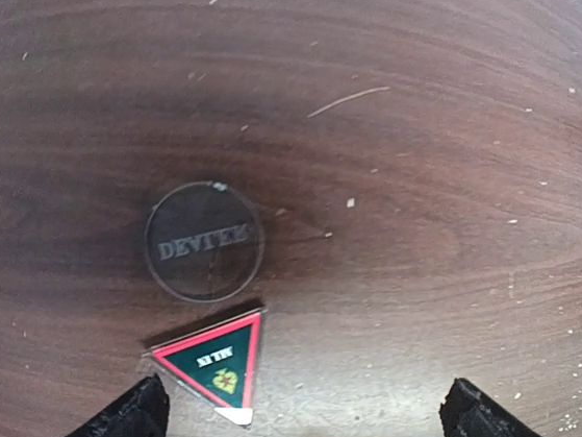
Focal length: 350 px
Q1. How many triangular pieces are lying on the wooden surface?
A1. There is one triangular piece.

Q2. Give me the range from the camera to the surface at 82,43.
A2. 18 centimeters

Q3. Give the depth of the surface at 82,404 relative to the camera.
A3. 16 centimeters

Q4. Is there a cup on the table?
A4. No, there isn't.

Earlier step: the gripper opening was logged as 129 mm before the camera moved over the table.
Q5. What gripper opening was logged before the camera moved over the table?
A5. 129 mm

Q6. quick q: the surface at 225,373 farther from cam than the surface at 383,71? Write 1 for yes and 0 for no.
A6. 0

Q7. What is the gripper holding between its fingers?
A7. The gripper isn't holding anything between its fingers.

Q8. Range to the triangular red-and-green button at 220,362?
A8. 17 centimeters

